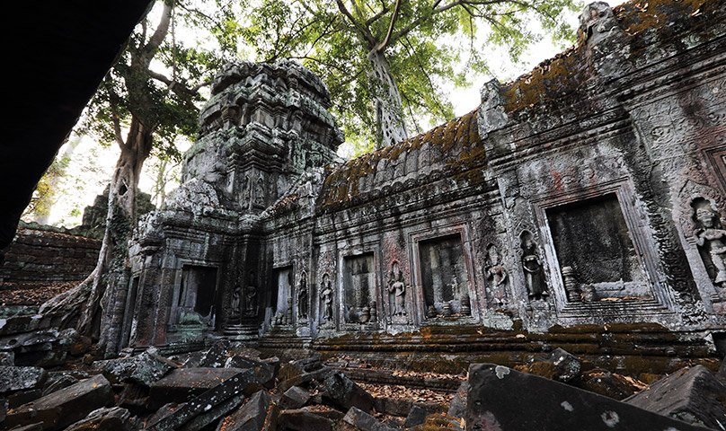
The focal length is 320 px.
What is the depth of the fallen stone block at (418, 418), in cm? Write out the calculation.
Edge pixels: (422, 406), (406, 428)
Actual size ≈ 23.9 cm
Apparent size = √((422 - 406)² + (428 - 406)²) = 27 px
Distance = focal length × actual size / apparent size = 320 × 23.9 / 27 = 283.3 cm
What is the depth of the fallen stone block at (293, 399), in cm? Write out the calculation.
Edge pixels: (280, 397), (311, 397)
Actual size ≈ 31.7 cm
Apparent size = 311 - 280 = 31 px
Distance = focal length × actual size / apparent size = 320 × 31.7 / 31 = 327.2 cm
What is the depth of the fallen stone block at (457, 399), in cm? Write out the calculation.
Edge pixels: (465, 380), (455, 418)
Actual size ≈ 31.6 cm
Apparent size = √((465 - 455)² + (418 - 380)²) = 39 px
Distance = focal length × actual size / apparent size = 320 × 31.6 / 39 = 259.3 cm
